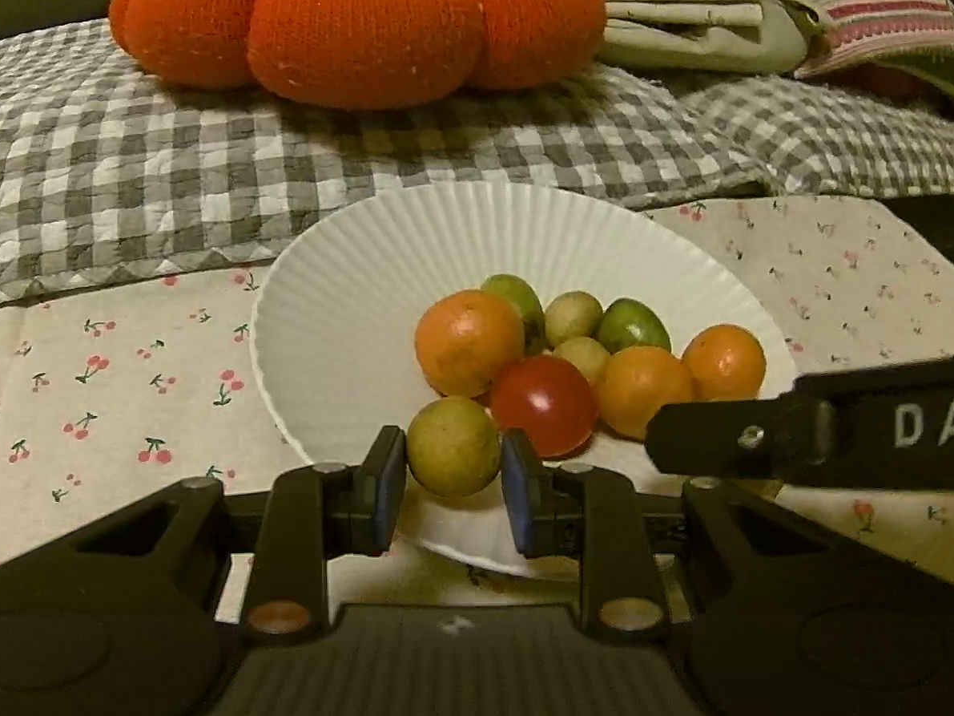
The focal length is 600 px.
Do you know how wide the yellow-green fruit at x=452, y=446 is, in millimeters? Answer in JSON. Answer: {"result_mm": 24}
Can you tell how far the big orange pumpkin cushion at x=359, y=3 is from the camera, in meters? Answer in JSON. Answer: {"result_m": 0.268}
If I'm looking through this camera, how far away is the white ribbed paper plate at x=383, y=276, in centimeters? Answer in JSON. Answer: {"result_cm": 25.0}
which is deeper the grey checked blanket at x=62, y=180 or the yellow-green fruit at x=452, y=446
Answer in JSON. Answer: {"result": "grey checked blanket"}
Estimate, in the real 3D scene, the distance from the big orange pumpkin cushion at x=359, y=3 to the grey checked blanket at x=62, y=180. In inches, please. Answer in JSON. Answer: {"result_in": 7.1}
